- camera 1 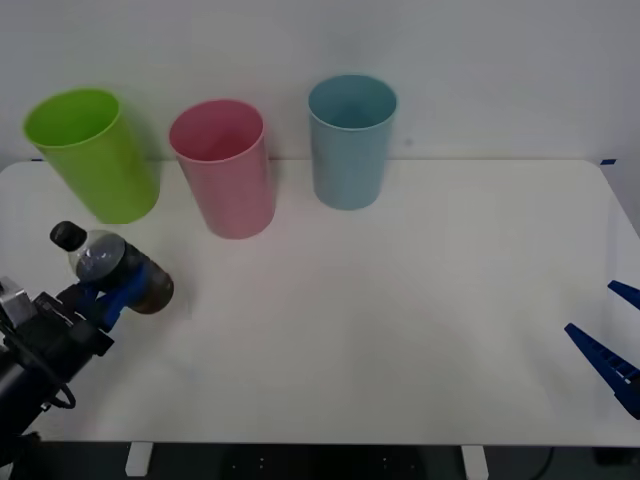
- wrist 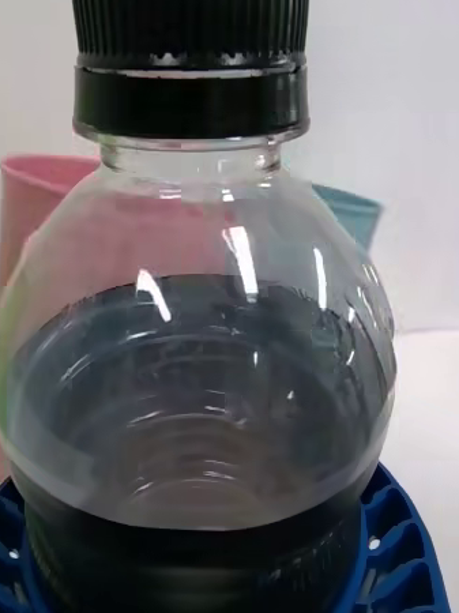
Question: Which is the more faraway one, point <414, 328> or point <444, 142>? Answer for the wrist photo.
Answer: point <414, 328>

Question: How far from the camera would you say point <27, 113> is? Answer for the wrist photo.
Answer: 448 millimetres

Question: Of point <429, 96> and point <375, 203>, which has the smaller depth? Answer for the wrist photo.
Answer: point <375, 203>

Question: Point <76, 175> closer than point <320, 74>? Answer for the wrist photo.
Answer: yes

